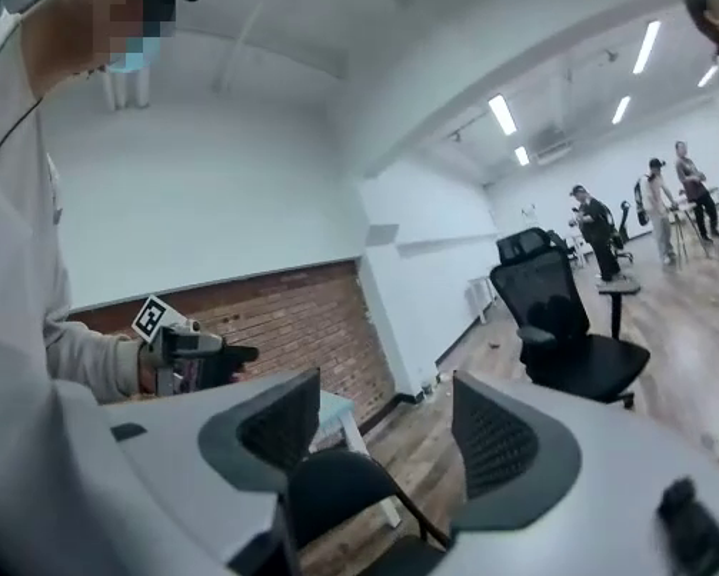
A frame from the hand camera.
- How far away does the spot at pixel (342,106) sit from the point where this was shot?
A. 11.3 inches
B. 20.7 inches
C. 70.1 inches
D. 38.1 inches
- C
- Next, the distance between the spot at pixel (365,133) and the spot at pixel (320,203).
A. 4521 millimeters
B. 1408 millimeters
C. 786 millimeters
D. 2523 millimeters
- C
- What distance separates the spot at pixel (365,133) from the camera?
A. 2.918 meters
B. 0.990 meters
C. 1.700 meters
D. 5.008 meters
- C
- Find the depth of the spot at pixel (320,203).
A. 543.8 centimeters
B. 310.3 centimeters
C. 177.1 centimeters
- C
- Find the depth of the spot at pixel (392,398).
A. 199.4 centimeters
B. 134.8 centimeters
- A
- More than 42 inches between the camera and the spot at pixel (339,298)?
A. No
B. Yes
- B
